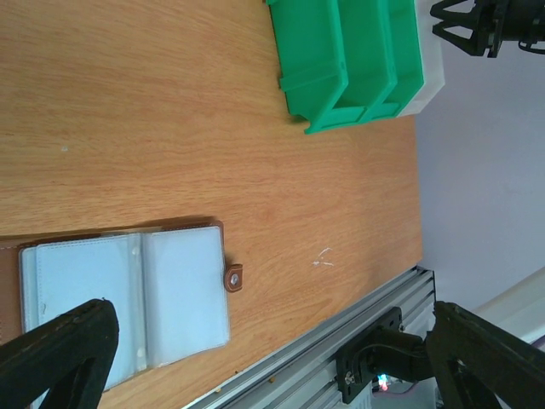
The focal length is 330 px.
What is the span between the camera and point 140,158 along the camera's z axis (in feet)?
0.792

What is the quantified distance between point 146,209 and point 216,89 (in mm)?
125

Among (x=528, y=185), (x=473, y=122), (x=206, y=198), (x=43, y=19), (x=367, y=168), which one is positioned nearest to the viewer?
(x=43, y=19)

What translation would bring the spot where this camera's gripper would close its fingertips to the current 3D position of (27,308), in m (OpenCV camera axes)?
(-0.132, 0.024, 0.084)

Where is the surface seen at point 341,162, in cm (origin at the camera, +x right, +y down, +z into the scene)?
(9.6, -5.4, 45.1)

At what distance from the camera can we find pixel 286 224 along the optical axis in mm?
361

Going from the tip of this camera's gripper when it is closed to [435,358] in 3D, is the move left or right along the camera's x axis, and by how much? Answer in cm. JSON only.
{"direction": "right", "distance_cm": 4.4}

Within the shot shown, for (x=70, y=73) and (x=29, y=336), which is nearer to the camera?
(x=29, y=336)

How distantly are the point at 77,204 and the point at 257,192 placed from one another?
16.3 centimetres

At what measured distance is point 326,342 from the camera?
1.376 ft

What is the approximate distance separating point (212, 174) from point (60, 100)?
12.3 cm

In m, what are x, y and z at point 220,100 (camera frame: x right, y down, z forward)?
(-0.044, -0.091, 0.298)

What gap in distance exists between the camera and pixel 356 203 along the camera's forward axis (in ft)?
1.575

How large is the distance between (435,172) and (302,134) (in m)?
0.422

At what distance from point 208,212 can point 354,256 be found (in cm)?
26.3

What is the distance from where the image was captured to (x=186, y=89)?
0.894 feet

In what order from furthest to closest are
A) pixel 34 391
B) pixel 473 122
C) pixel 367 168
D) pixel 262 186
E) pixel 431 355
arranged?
pixel 473 122 > pixel 367 168 > pixel 262 186 > pixel 431 355 > pixel 34 391

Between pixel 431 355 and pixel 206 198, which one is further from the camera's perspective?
pixel 206 198

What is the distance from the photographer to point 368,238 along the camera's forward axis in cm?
50.4

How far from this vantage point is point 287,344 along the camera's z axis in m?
0.363

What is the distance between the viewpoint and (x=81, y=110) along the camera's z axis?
0.698 feet

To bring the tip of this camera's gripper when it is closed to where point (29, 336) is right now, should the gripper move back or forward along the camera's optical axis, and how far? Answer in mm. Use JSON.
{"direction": "back", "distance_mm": 24}

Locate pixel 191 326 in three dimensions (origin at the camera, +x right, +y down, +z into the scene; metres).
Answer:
(-0.058, 0.092, 0.246)

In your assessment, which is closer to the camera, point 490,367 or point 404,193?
point 490,367

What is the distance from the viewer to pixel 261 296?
33.0 cm

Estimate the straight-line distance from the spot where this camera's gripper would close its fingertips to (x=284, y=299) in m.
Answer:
0.271

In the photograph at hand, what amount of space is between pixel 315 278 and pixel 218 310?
6.64 inches
